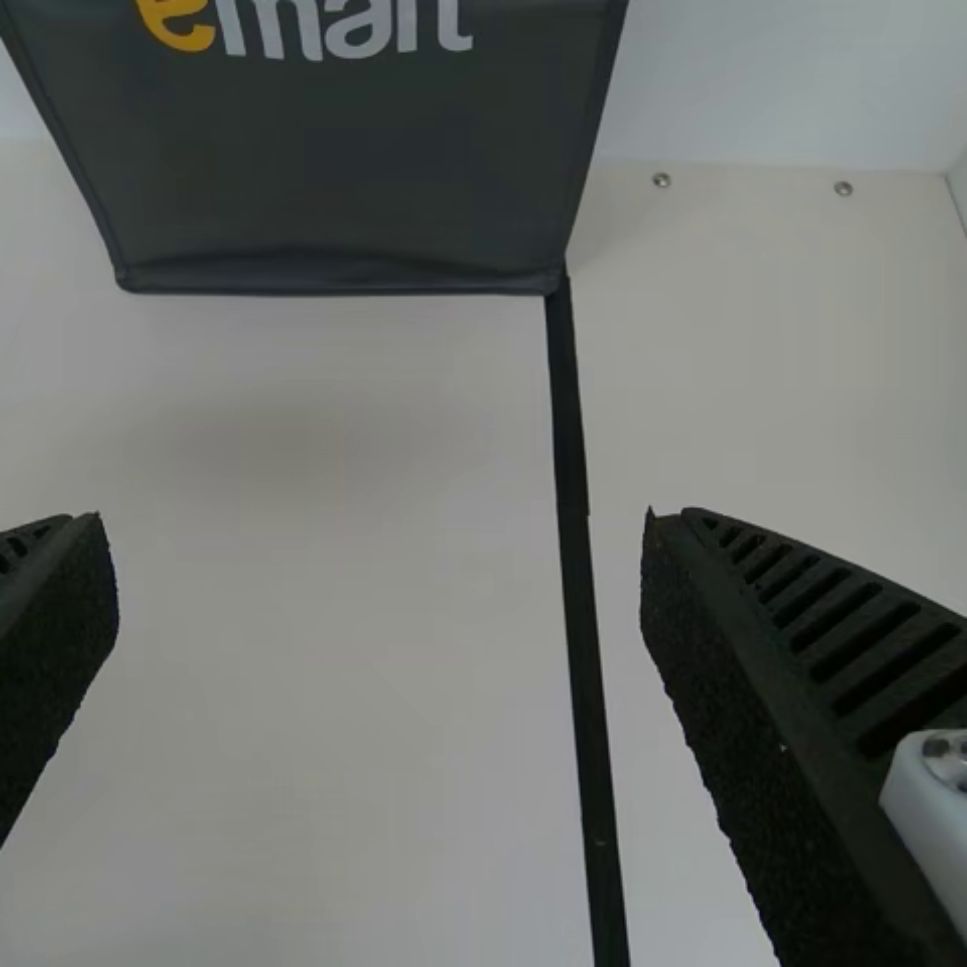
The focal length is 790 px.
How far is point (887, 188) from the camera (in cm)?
59.7
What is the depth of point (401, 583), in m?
0.447
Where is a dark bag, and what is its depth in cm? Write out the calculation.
Location: (256, 146)
Opposite edges: (59, 147), (591, 147)
Apparent size = 591 - 59 = 532 px
True size ~ 28.8 cm
Distance from the camera = focal length * true size / apparent size = 790 * 28.8 / 532 = 42.8 cm
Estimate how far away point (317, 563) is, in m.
0.449
